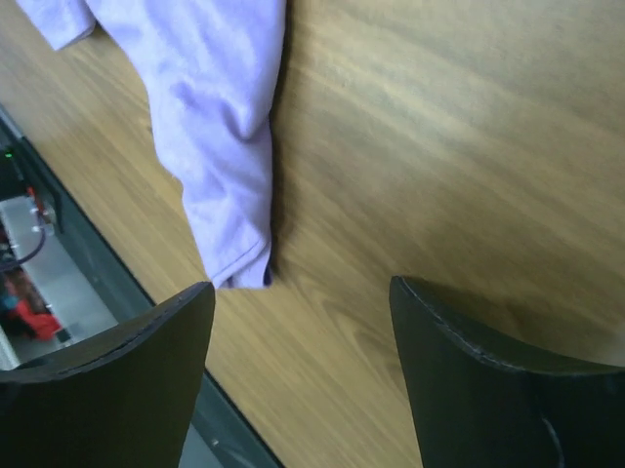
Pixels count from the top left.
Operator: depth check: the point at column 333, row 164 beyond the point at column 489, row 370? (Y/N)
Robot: Y.
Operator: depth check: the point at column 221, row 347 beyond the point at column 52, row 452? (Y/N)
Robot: Y.
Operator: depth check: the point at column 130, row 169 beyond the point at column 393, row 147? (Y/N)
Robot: Y.
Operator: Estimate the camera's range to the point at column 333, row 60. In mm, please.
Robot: 132 mm.
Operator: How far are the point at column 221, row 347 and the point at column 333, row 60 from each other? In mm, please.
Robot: 232 mm.
